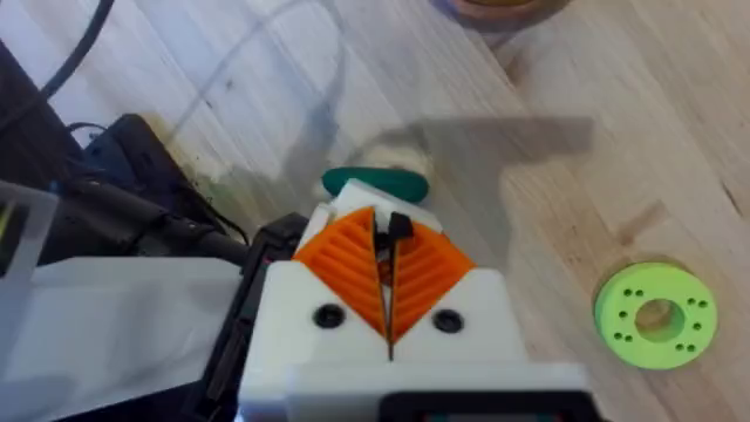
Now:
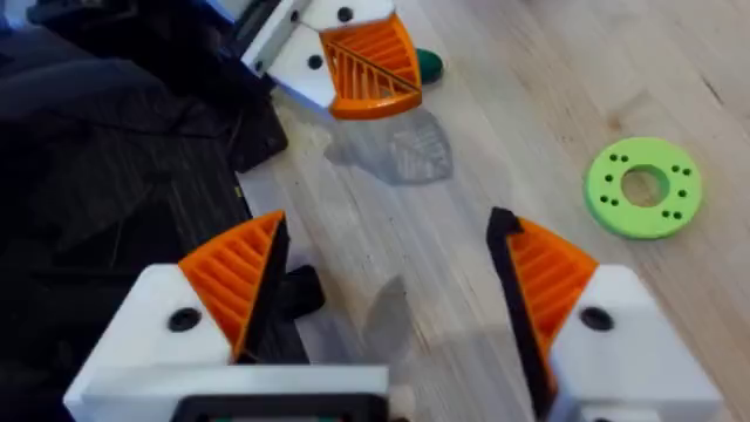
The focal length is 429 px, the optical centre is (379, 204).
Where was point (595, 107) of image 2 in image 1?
[605, 223]
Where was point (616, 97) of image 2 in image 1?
[628, 211]
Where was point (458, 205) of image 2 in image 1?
hidden
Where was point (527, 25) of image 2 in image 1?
[524, 122]
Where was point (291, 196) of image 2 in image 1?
hidden
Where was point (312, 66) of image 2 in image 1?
hidden
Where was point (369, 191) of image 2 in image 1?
hidden
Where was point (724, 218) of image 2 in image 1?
[733, 334]
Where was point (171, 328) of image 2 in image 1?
on the gripper
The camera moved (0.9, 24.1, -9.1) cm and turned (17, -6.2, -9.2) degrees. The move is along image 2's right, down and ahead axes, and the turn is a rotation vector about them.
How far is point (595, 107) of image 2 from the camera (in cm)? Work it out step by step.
In image 1: (605, 223)
Lens distortion: small
With the camera's turn undone = (605, 223) rotated by (-17, 6.2, 9.2) degrees = (671, 409)
Shift in y = 409 − 107 = 302 px
Pixels from centre = 409 − 204 = 205 px
Depth = (focal length × move down − pixels from centre × move ahead) ÷ shift = (429 × 24.1 − 205 × (-9.1)) ÷ 302 = (10338.9 − (-1865.5)) ÷ 302 = 12204.4 ÷ 302 = 40.4 cm
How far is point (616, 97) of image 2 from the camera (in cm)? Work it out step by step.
In image 1: (628, 211)
Lens distortion: small
With the camera's turn undone = (628, 211) rotated by (-17, 6.2, 9.2) degrees = (699, 399)
Shift in y = 399 − 97 = 302 px
Pixels from centre = 399 − 204 = 195 px
Depth = (focal length × move down − pixels from centre × move ahead) ÷ shift = (429 × 24.1 − 195 × (-9.1)) ÷ 302 = (10338.9 − (-1774.5)) ÷ 302 = 12113.4 ÷ 302 = 40.1 cm
